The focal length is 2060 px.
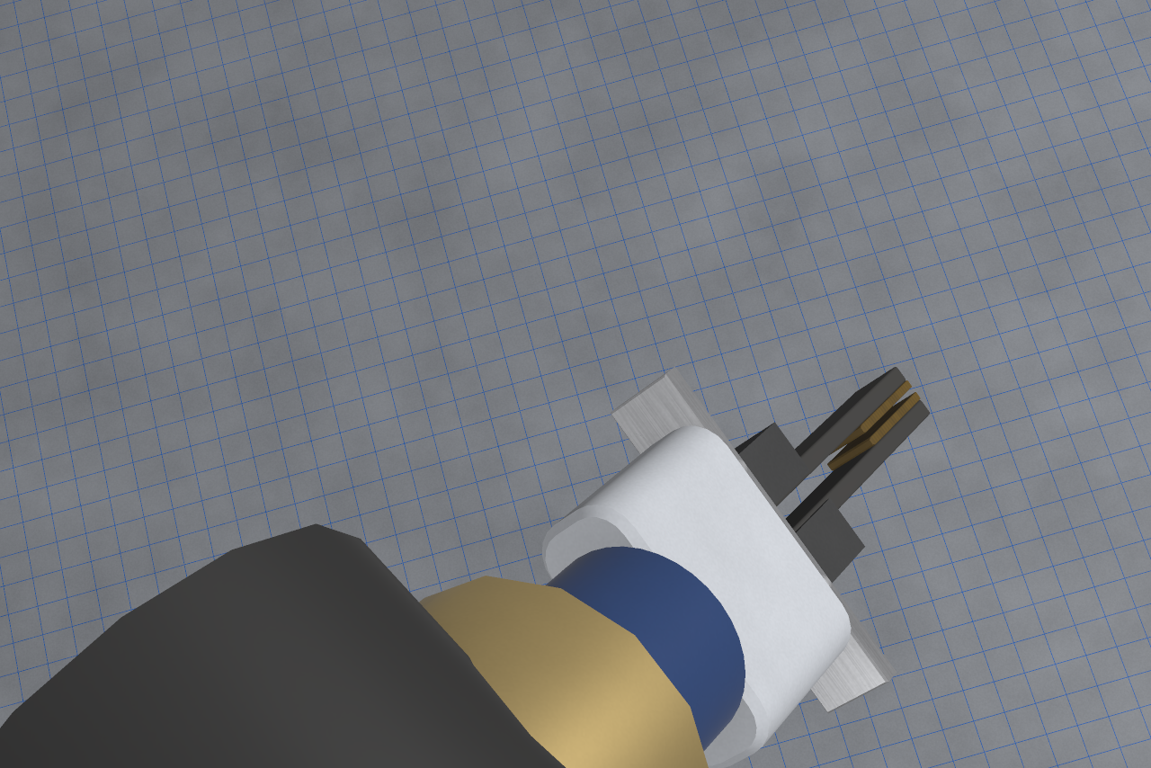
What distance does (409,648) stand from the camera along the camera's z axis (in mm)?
351

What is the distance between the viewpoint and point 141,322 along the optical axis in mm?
997

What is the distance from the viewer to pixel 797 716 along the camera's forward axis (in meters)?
0.90

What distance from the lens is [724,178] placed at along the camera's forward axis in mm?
998

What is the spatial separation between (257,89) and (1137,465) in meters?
0.47

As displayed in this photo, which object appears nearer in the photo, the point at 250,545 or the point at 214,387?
the point at 250,545

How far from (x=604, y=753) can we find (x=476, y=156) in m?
0.67

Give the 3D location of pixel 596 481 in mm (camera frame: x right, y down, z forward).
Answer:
(10, 45, 949)

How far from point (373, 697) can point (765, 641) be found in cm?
14.4

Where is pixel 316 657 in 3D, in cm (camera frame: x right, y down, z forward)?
(-4.2, 4.5, 33.7)

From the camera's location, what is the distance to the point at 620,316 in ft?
3.21

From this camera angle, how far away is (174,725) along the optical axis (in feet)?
1.07

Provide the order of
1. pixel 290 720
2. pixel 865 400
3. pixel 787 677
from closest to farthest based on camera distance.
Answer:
pixel 290 720 < pixel 787 677 < pixel 865 400

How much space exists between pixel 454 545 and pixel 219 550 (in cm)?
11.0

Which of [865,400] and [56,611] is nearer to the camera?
[865,400]

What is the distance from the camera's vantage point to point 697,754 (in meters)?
0.39

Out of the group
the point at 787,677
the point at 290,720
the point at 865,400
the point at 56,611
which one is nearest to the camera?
the point at 290,720

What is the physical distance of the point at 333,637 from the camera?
342 mm

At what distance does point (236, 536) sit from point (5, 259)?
7.52 inches

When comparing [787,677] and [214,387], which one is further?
[214,387]

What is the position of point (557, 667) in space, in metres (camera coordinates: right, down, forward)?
(-0.003, 0.052, 0.379)

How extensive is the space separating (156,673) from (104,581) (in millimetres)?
643

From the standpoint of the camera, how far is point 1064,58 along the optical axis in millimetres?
1005
